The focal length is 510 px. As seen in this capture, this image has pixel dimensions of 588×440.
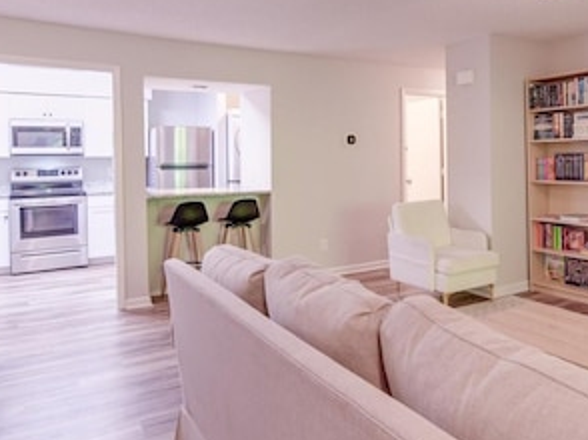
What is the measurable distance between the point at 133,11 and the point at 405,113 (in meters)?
3.29

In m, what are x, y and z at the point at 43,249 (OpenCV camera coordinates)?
(-2.73, 0.27, 6.17)

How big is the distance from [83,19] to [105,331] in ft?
7.78

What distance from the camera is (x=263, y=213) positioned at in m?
5.43

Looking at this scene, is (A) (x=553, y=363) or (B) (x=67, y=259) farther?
(B) (x=67, y=259)

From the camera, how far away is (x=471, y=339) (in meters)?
1.03

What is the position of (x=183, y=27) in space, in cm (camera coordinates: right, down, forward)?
(-88, -160, 417)

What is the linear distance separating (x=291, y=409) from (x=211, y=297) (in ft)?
2.02

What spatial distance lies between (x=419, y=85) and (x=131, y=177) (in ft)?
11.3

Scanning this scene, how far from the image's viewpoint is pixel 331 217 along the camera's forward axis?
18.4 ft

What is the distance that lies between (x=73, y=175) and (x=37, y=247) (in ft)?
3.16

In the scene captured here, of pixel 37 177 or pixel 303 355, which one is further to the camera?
pixel 37 177

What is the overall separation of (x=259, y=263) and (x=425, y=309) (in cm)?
87

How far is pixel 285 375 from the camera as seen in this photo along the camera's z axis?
1.29 meters

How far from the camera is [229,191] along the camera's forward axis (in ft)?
17.1

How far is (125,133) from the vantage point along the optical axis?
4.56 m

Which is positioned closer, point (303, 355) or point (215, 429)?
point (303, 355)

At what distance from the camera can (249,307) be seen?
1696 mm

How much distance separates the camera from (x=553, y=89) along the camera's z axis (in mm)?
4282

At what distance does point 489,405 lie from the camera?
34.4 inches

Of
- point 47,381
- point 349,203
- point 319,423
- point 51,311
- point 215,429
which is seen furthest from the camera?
point 349,203

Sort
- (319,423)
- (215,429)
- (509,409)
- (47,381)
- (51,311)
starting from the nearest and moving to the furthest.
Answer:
(509,409) → (319,423) → (215,429) → (47,381) → (51,311)

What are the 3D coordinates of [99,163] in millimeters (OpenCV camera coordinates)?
(-2486, -798, 7005)
